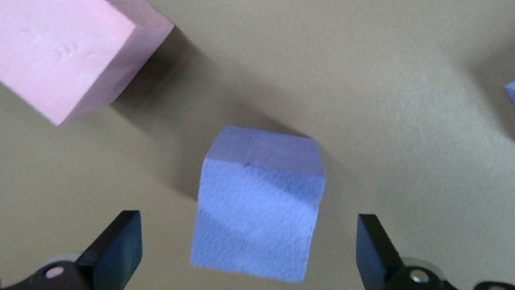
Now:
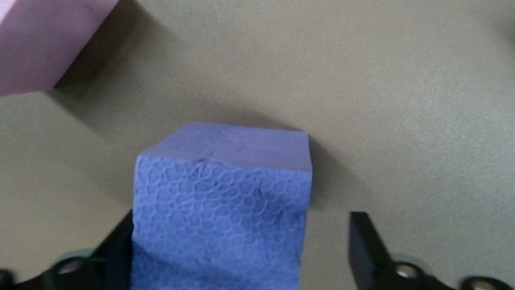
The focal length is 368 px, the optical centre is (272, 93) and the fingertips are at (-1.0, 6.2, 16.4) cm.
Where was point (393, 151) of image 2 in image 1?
[380, 153]
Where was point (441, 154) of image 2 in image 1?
[416, 155]
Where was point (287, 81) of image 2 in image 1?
[301, 98]
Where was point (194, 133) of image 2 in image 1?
[233, 137]
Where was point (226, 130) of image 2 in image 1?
[256, 135]
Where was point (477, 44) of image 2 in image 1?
[446, 74]
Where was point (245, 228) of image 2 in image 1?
[277, 213]
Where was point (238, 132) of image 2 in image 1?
[264, 137]
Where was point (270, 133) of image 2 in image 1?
[288, 138]
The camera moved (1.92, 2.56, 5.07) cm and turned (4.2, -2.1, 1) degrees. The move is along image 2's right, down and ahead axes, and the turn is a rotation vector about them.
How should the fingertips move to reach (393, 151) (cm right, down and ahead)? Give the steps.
Match in image 1: (380, 153)
Lens distortion: small
Without the rotation = (380, 153) rotated by (-4.2, 2.1, -1) degrees = (398, 180)
Parallax in y = 180 - 151 = 29 px
Pixels from centre = 180 - 93 = 87 px
Depth = (focal length × move down - pixels from centre × move ahead) / parallax = (368 × 2.56 - 87 × 5.07) / 29 = (942.08 - 441.09) / 29 = 500.99 / 29 = 17.3 cm
Right of the camera = (x - centre x) × depth / focal length = (393 - 272) × 17.3 / 368 = 5.7 cm
Down from the camera = (y - centre y) × depth / focal length = (151 - 93) × 17.3 / 368 = 2.7 cm
Offset = (right, down, depth) - fingertips = (5.7, 2.7, 17.3) - (-1.0, 6.2, 16.4) = (6.7, -3.5, 0.9) cm
If I closed now, would that point be between the fingertips? no
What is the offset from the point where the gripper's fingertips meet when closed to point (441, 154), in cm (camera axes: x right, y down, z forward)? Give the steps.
Match in image 1: (416, 155)
Lens distortion: small
Without the rotation = (416, 155) rotated by (-4.2, 2.1, -1) degrees = (435, 182)
Parallax in y = 182 - 154 = 28 px
Pixels from centre = 182 - 93 = 89 px
Depth = (focal length × move down - pixels from centre × move ahead) / parallax = (368 × 2.56 - 89 × 5.07) / 28 = (942.08 - 451.23) / 28 = 490.85 / 28 = 17.5 cm
Right of the camera = (x - centre x) × depth / focal length = (441 - 272) × 17.5 / 368 = 8.0 cm
Down from the camera = (y - centre y) × depth / focal length = (154 - 93) × 17.5 / 368 = 2.9 cm
Offset = (right, down, depth) - fingertips = (8.0, 2.9, 17.5) - (-1.0, 6.2, 16.4) = (9.0, -3.3, 1.1) cm
If I closed now, would that point be between the fingertips? no
